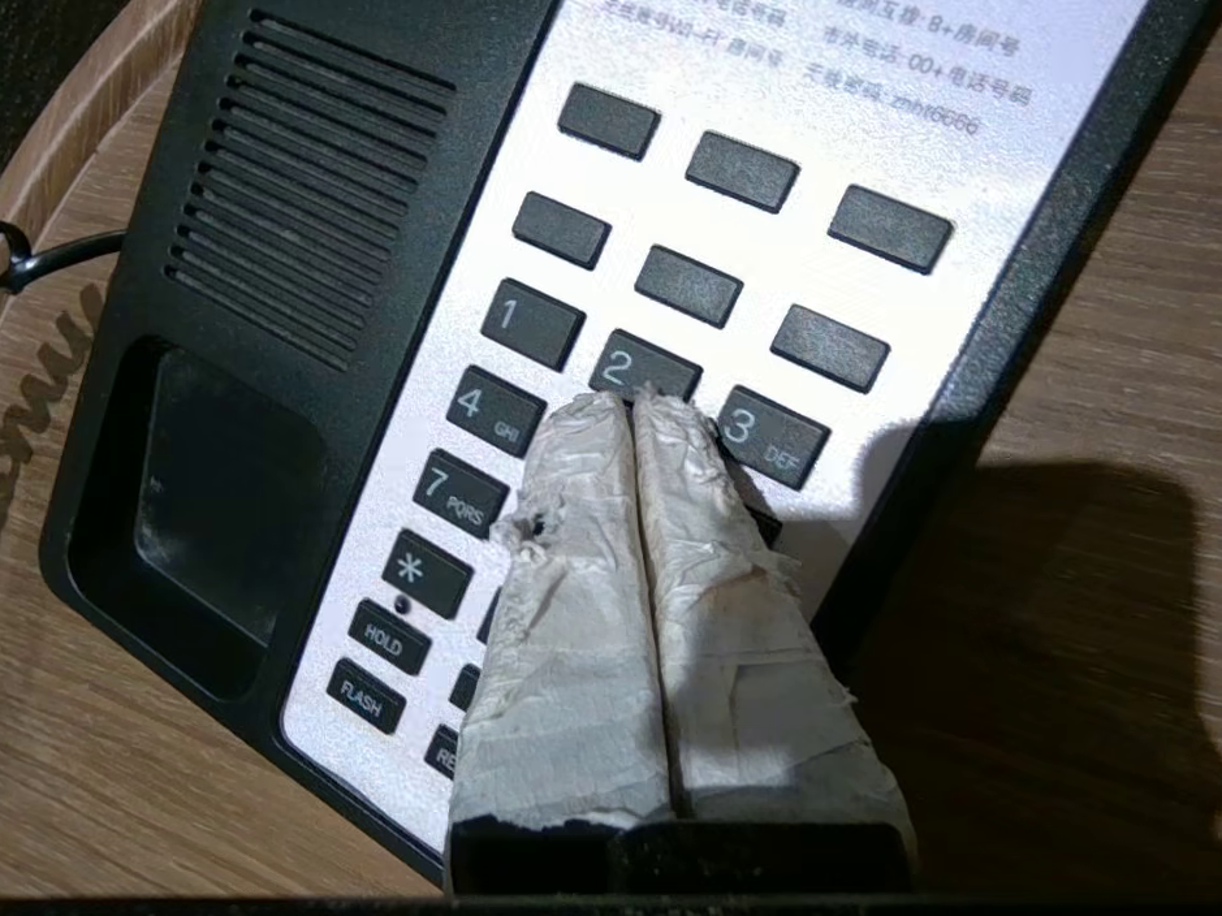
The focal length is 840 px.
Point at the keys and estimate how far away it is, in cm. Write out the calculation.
Position in the image: (618, 366)
Opposite edges: (602, 357), (691, 397)
Size in the image = √((691 - 602)² + (397 - 357)²) = 98 px
True size ≈ 1.5 cm
Distance from the camera = focal length · true size / size in the image = 840 · 1.5 / 98 = 12.9 cm
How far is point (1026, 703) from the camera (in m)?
0.138
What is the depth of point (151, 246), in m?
0.160
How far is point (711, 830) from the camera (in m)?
0.063
